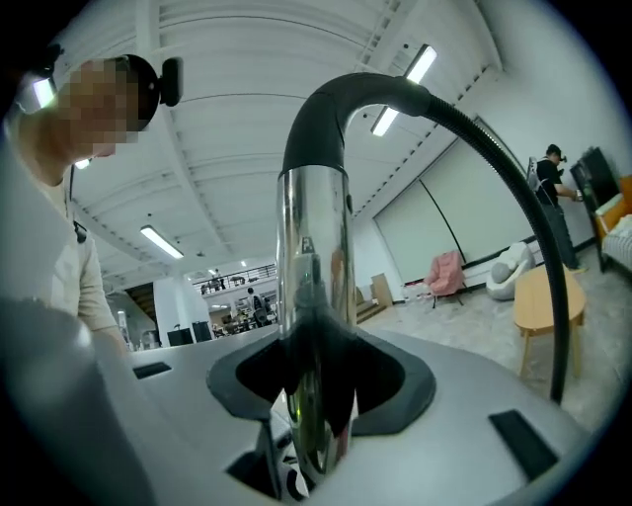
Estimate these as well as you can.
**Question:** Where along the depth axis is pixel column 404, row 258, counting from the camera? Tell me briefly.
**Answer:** 11.6 ft or so.

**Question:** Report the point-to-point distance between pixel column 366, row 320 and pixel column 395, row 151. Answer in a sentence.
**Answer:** It's about 12.6 ft.

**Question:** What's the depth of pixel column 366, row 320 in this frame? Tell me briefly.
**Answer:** Approximately 11.5 ft.

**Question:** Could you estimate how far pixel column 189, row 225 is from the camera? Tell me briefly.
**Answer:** 7.3 ft.

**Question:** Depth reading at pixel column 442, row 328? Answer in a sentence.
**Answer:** I'd say 5.1 ft.

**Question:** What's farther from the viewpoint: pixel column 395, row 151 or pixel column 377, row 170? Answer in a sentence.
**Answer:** It's pixel column 377, row 170.

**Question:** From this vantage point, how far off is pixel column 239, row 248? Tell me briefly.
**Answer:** Depth: 12.0 ft.

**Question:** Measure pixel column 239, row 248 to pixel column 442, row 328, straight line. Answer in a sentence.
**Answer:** The distance is about 14.6 ft.

